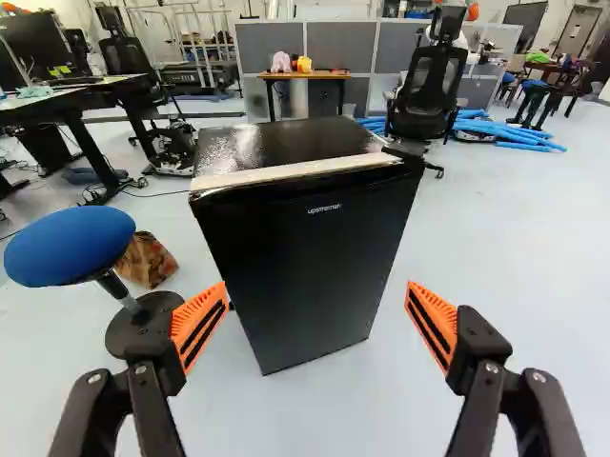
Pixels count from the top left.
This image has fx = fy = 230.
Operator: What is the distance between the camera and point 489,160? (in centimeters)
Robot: approximately 245.6 centimeters
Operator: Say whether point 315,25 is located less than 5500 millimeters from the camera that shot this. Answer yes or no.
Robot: yes
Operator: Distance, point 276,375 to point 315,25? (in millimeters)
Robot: approximately 3338 millimeters
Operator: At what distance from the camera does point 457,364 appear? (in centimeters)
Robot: approximately 11.5 centimeters
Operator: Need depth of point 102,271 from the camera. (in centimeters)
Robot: approximately 63.8 centimeters
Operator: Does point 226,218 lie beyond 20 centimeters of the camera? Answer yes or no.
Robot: yes
